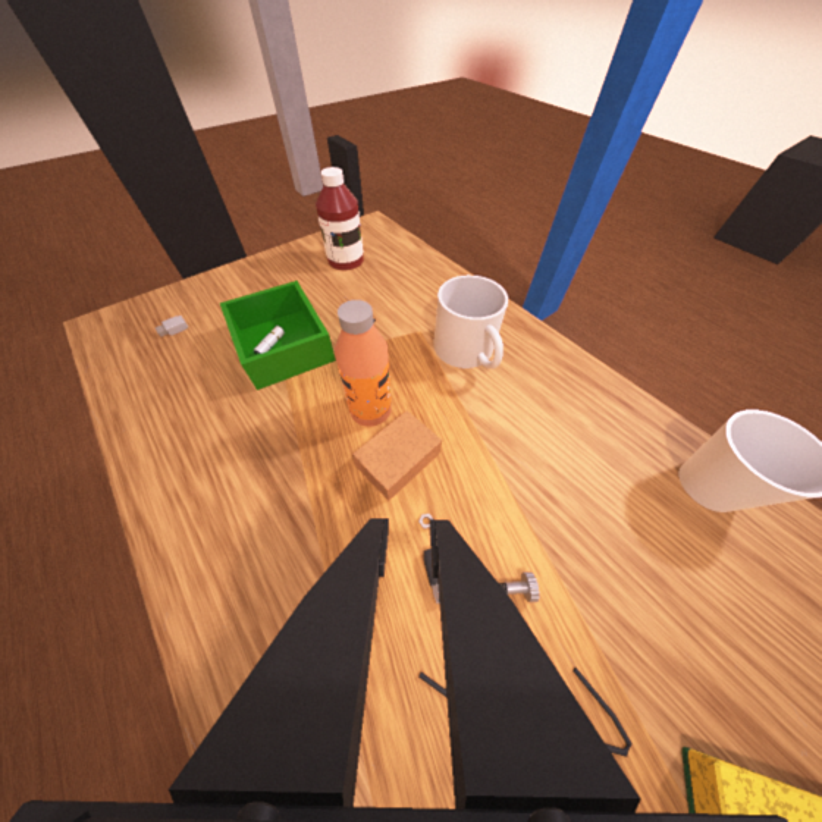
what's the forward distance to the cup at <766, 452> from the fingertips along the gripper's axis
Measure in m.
Estimated 0.203 metres.
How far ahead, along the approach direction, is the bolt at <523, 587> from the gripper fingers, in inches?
It's 4.9 inches.
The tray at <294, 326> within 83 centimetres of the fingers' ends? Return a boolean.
true
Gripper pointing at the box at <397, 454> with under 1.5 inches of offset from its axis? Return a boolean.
false
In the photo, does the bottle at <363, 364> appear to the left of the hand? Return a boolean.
true
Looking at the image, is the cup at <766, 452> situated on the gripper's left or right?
I'd say right.
